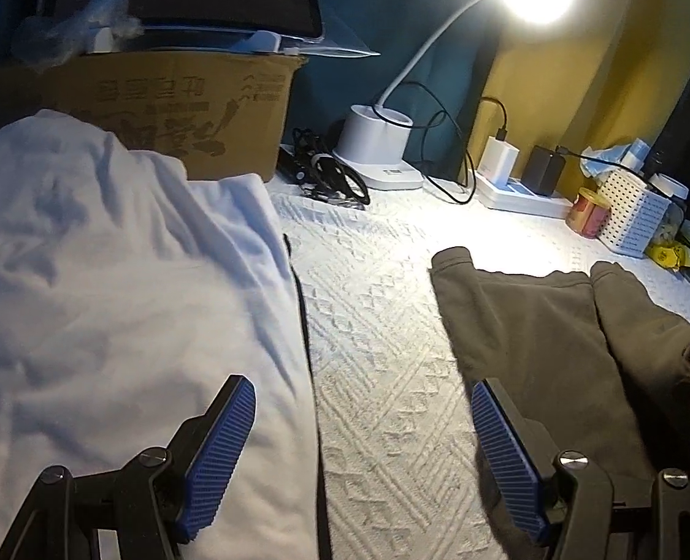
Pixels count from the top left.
Prompt: The surface at x=613, y=363 vs the surface at x=237, y=107: is the first one farther from the camera? Return a boolean.
Response: False

Prompt: Locate a power strip with one point.
Response: x=516, y=189

Prompt: What is the distance between the surface at x=236, y=184 and the white garment seen at x=80, y=280, measured point to point? Tell me briefly.
Response: approx 13.2 cm

Prompt: Where in the image do you see the cardboard box, and how far from the camera (in cm)?
Response: x=153, y=107, 24.1 cm

